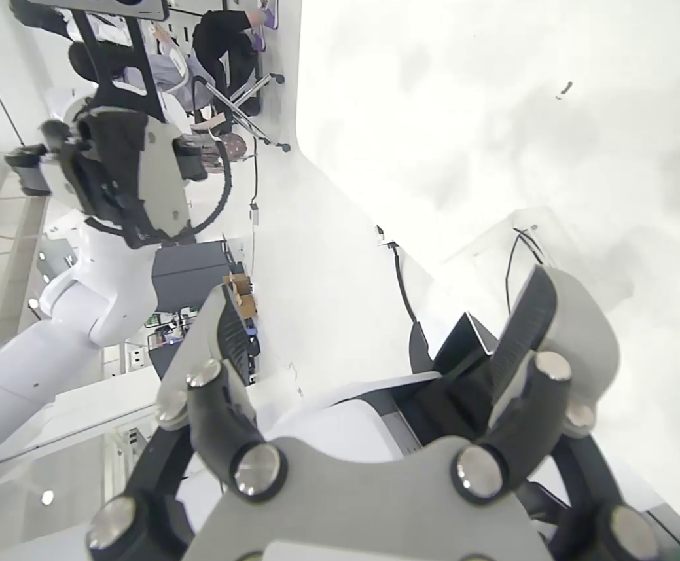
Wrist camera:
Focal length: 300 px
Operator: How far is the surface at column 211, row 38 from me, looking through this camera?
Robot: 194.9 centimetres
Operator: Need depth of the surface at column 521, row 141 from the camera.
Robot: 21.3 centimetres
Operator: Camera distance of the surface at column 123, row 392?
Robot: 539.8 centimetres
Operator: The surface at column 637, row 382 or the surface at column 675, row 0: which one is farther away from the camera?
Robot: The surface at column 637, row 382
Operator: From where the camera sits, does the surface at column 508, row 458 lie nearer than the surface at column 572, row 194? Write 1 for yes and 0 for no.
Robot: 1
